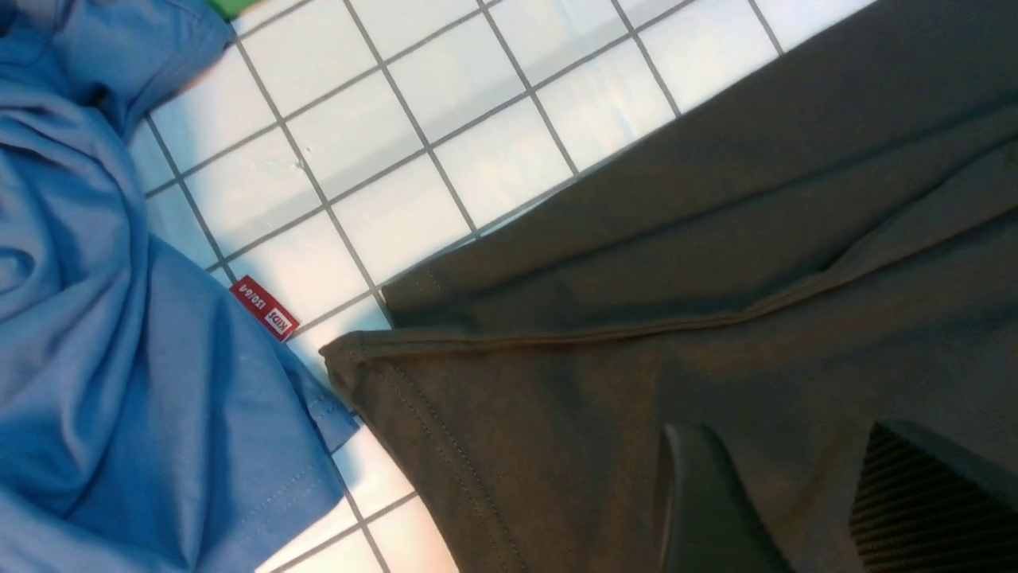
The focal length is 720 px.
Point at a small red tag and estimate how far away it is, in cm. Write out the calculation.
Location: (256, 299)
Endpoints: (237, 280), (291, 334)
Span in pixels = √((291 − 237)² + (334 − 280)²) = 76 px
Real span ≈ 3.0 cm
Distance = focal length × real span / span in pixels = 720 × 3.0 / 76 = 28.4 cm
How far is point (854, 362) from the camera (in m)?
0.268
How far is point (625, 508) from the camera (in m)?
0.269
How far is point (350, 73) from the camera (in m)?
0.291
